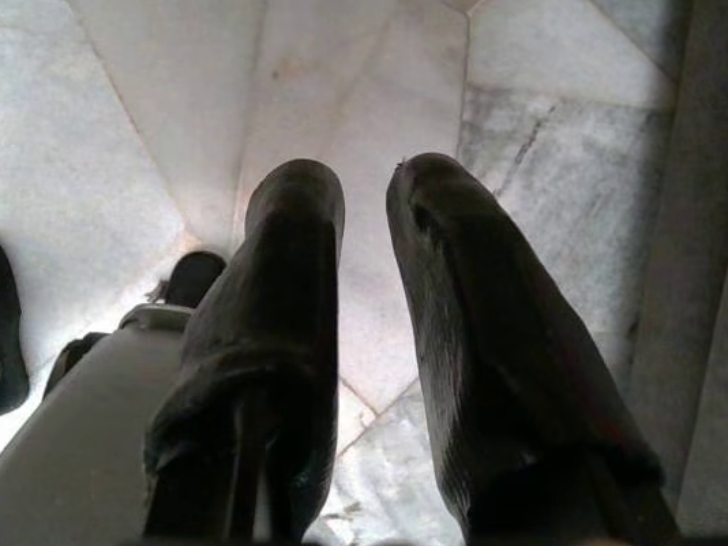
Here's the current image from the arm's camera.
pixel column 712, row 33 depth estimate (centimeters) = 54
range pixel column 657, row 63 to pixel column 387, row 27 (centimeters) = 34
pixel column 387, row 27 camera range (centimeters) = 62
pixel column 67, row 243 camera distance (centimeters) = 60
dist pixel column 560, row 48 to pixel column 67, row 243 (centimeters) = 61
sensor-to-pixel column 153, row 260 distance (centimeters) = 61
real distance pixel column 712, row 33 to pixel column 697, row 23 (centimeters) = 4
